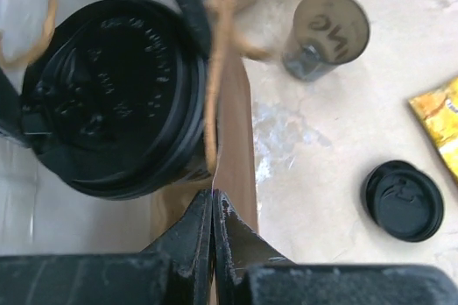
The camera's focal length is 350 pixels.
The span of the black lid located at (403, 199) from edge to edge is 10.5cm.
